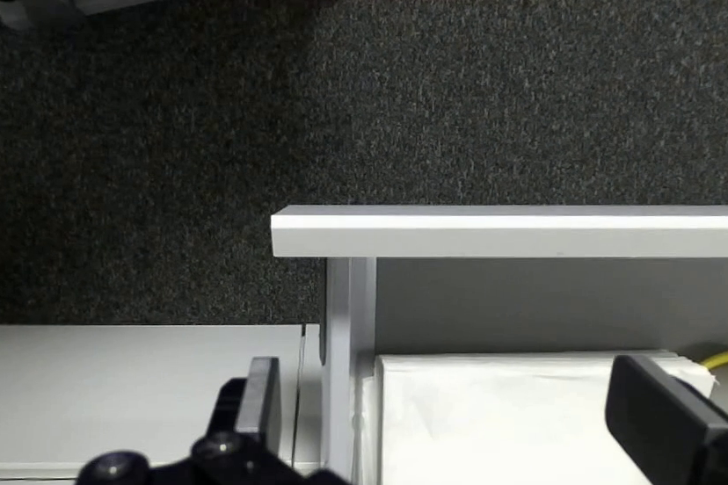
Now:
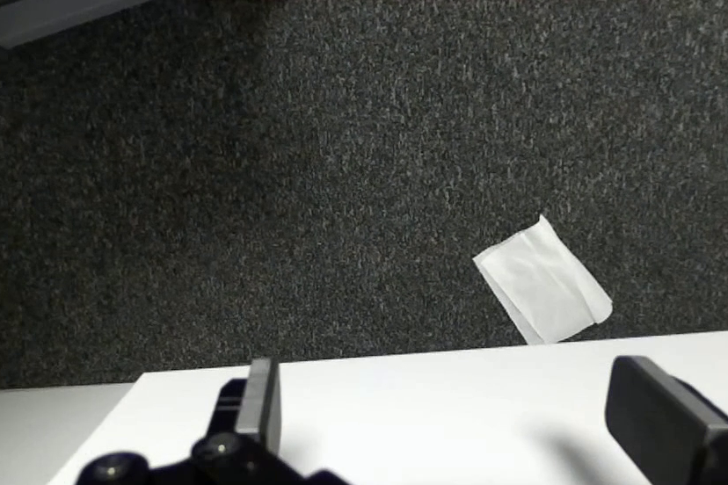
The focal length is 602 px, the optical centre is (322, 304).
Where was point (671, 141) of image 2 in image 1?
[653, 154]
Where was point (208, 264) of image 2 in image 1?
[241, 229]
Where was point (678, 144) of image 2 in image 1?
[659, 157]
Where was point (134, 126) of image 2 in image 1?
[188, 98]
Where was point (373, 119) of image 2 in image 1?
[401, 111]
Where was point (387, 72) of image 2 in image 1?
[417, 71]
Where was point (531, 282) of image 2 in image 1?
hidden
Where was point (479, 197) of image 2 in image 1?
[488, 188]
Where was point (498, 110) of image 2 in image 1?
[509, 113]
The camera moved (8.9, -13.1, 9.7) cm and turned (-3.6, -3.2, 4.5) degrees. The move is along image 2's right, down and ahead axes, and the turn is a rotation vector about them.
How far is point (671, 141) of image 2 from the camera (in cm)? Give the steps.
Match in image 1: (653, 154)
Lens distortion: small
Without the rotation = (653, 154) rotated by (3.6, 3.2, -4.5) degrees = (690, 79)
Disparity in y = 79 - 141 = -62 px
Pixels from centre = 79 - 304 = -225 px
Depth = (focal length · move down - pixels from centre · move ahead) / disparity = (602 · (-13.1) - (-225) · 9.7) / (-62) = (-7886.2 - (-2182.5)) / (-62) = -5703.7 / (-62) = 92.0 cm
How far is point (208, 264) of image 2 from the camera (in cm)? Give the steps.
Match in image 1: (241, 229)
Lens distortion: small
Without the rotation = (241, 229) rotated by (3.6, 3.2, -4.5) degrees = (267, 196)
Disparity in y = 196 - 264 = -68 px
Pixels from centre = 196 - 304 = -108 px
Depth = (focal length · move down - pixels from centre · move ahead) / disparity = (602 · (-13.1) - (-108) · 9.7) / (-68) = (-7886.2 - (-1047.6)) / (-68) = -6838.6 / (-68) = 100.6 cm
